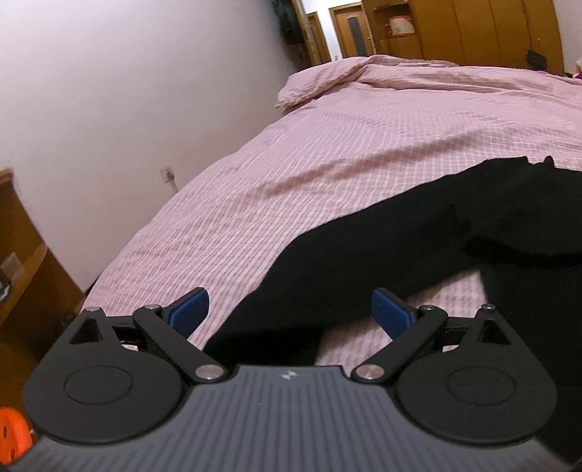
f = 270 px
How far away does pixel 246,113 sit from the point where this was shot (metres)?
2.18 m
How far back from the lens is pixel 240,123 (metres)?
2.13 m
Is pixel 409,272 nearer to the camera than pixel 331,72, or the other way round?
pixel 409,272
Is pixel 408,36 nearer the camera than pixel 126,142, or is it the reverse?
pixel 126,142
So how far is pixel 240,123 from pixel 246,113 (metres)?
0.13 m
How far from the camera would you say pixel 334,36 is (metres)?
2.83 m
